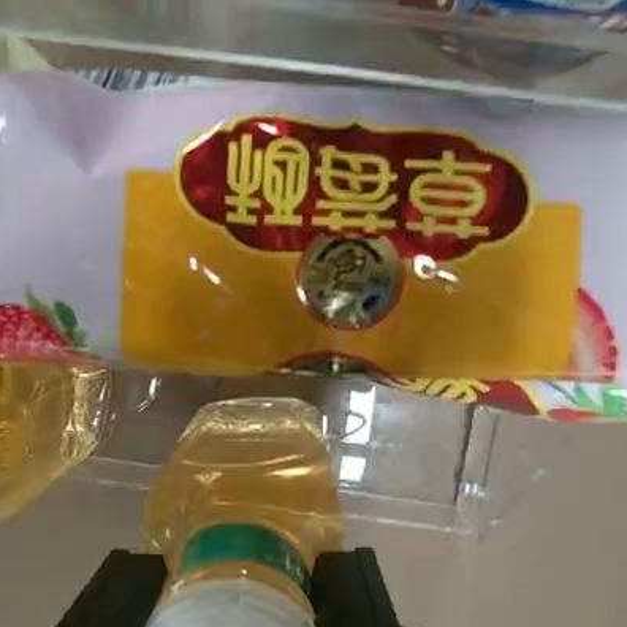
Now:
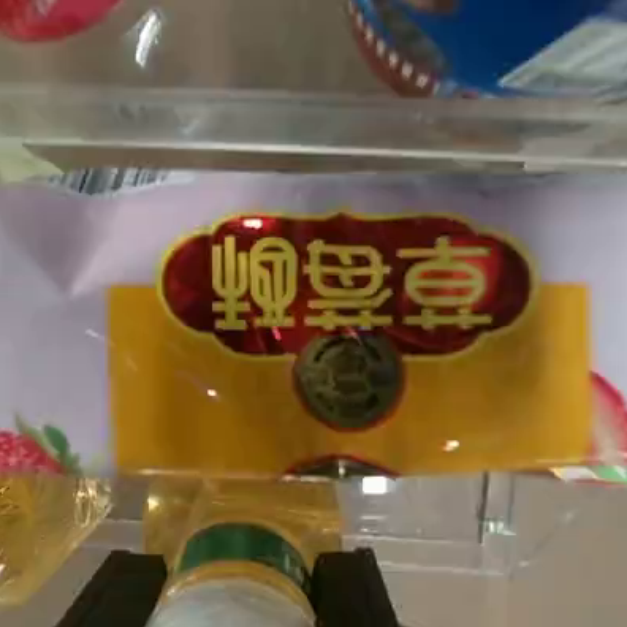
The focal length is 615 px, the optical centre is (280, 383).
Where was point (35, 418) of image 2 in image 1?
[46, 295]
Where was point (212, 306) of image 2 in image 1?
[225, 199]
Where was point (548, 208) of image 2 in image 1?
[550, 134]
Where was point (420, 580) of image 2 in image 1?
[393, 536]
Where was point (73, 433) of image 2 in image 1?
[82, 311]
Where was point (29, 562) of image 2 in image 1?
[15, 477]
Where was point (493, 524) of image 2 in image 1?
[468, 486]
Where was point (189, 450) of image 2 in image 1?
[192, 336]
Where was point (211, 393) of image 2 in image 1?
[217, 283]
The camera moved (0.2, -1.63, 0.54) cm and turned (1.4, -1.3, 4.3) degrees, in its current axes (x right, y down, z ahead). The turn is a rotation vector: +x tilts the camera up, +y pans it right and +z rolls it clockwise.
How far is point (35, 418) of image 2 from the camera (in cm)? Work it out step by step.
In image 1: (46, 295)
Lens distortion: small
With the camera's turn undone = (46, 295) rotated by (-1.4, 1.3, -4.3) degrees = (57, 328)
Disparity in y = 328 - 418 = -90 px
Pixels from centre = 328 - 383 = -55 px
Depth = (focal length * move down - pixels from centre * move ahead) / disparity = (615 * (-1.63) - (-55) * 0.54) / (-90) = (-1002.45 - (-29.7)) / (-90) = -972.75 / (-90) = 10.8 cm
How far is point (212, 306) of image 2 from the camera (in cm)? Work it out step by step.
In image 1: (225, 199)
Lens distortion: small
With the camera's turn undone = (225, 199) rotated by (-1.4, 1.3, -4.3) degrees = (226, 220)
Disparity in y = 220 - 306 = -86 px
Pixels from centre = 220 - 383 = -163 px
Depth = (focal length * move down - pixels from centre * move ahead) / disparity = (615 * (-1.63) - (-163) * 0.54) / (-86) = (-1002.45 - (-88.02)) / (-86) = -914.43 / (-86) = 10.6 cm
